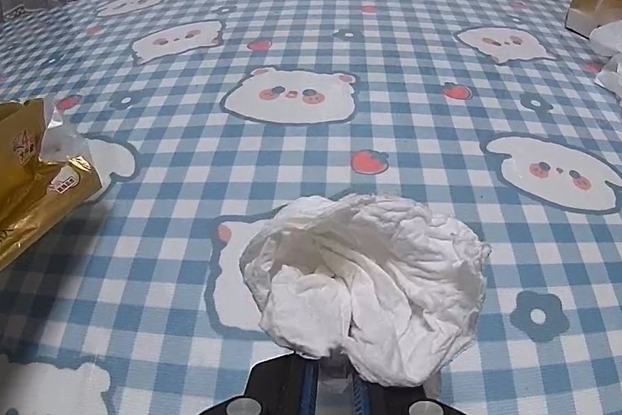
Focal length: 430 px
**Question:** Distance, the gold box at pixel column 604, row 1 to the crumpled white tissue at pixel column 371, row 277? Measure in mm. Roughly is fine. Answer in JSON.
**Answer:** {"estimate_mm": 491}

**Question:** teleop here, will the crumpled white tissue at pixel column 371, row 277 fit between the pads at 21 millimeters open? Answer in JSON.
**Answer:** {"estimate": false}

**Question:** Which one is closer to the lens, the crumpled white tissue at pixel column 371, row 277 or the gold box at pixel column 604, row 1, in this image? Answer in JSON.
**Answer:** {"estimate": "crumpled white tissue"}

**Question:** Along whichever side is longest, how long is the crumpled white tissue at pixel column 371, row 277? Measure in mm. Roughly is fine. Answer in JSON.
**Answer:** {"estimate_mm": 60}

